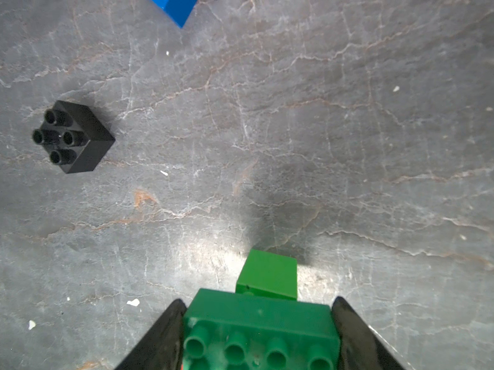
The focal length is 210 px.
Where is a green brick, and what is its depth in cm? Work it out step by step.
Location: (248, 335)
Edges: (184, 332), (337, 332)
Span in pixels = 337 − 184 = 153 px
Actual span ≈ 5.9 cm
Depth = focal length × actual span / span in pixels = 210 × 5.9 / 153 = 8.1 cm
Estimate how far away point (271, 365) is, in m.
0.081
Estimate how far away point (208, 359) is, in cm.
8.5
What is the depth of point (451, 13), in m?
0.106
